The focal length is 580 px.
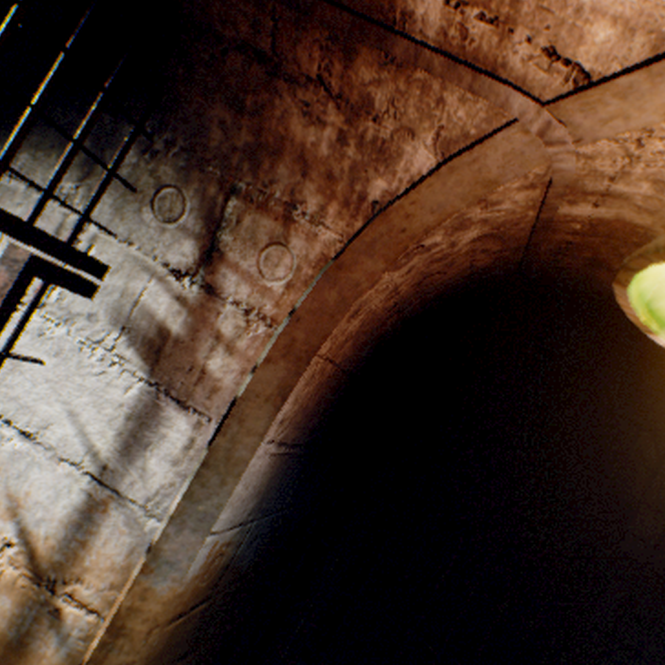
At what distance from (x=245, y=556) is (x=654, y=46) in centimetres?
218

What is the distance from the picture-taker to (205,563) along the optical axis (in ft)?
6.33

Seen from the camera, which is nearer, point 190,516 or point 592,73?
point 592,73

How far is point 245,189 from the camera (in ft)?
5.86

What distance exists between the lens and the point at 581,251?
1997 mm

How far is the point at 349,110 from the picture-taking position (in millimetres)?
1578

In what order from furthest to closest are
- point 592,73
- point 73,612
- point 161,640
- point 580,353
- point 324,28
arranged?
1. point 580,353
2. point 161,640
3. point 73,612
4. point 324,28
5. point 592,73

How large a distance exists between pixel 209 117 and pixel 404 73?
2.05ft

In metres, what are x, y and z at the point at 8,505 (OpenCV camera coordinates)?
(-0.98, 0.54, 1.85)

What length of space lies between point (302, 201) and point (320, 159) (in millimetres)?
128

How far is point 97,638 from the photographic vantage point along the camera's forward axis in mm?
1717

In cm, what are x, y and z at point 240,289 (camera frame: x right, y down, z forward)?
(-27, -12, 181)

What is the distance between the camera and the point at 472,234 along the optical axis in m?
1.83

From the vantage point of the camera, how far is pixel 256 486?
203 cm

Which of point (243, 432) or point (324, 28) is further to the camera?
point (243, 432)

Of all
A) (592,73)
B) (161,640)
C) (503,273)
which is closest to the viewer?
(592,73)

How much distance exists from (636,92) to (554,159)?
26 centimetres

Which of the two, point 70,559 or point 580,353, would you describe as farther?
point 580,353

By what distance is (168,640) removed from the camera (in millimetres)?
1983

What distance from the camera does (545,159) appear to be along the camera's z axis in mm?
1416

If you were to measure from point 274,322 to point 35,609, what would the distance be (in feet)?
3.63

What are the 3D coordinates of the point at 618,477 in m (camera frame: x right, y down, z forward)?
(2.93, 1.49, 5.59)

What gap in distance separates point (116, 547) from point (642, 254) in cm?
164
